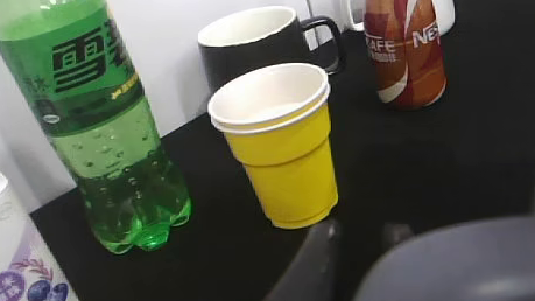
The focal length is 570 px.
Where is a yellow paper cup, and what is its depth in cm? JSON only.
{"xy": [275, 148], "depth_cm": 31.4}
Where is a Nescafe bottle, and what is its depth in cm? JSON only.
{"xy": [400, 8], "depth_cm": 41.5}
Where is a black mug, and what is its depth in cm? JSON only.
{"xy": [260, 43], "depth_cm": 42.4}
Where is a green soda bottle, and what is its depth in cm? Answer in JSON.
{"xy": [74, 74], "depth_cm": 30.0}
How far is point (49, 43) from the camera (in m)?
0.291
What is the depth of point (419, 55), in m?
0.426
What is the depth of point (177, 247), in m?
0.348
